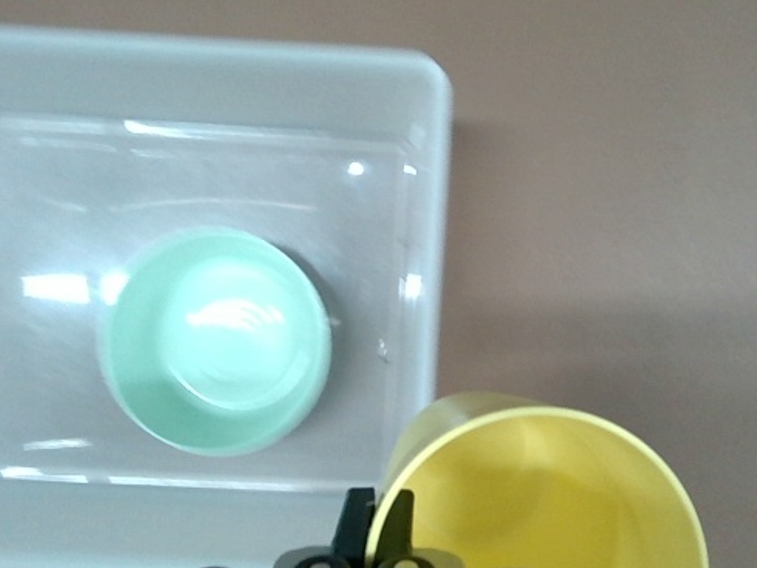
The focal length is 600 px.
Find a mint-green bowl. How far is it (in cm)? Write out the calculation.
Pixel: (215, 338)
Edge pixels: (117, 296), (321, 391)
Size in the image = √((321 - 117)² + (391 - 296)²) = 225 px
Actual size ≈ 12.4 cm
Distance = focal length × actual size / size in the image = 600 × 12.4 / 225 = 33.1 cm
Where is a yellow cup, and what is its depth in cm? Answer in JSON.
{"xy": [528, 485], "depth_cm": 20.6}
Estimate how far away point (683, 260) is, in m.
0.370
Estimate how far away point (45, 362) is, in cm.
35.8
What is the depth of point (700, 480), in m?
0.375
